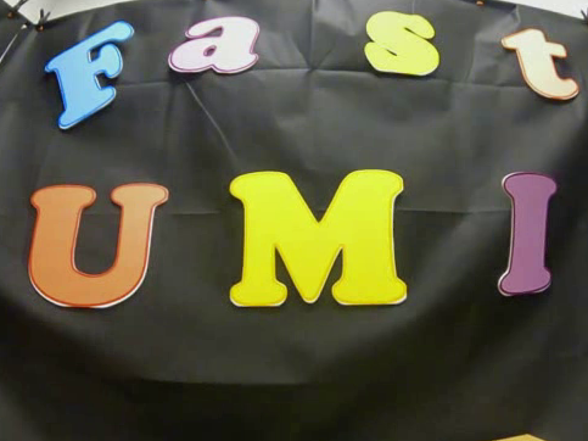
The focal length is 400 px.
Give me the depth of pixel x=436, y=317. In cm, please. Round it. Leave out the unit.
65
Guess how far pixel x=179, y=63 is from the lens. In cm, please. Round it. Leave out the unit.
81
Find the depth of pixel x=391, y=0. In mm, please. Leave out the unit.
821
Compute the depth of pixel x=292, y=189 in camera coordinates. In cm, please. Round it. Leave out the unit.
71
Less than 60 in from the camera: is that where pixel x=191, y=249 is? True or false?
True
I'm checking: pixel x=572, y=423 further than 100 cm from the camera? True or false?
False
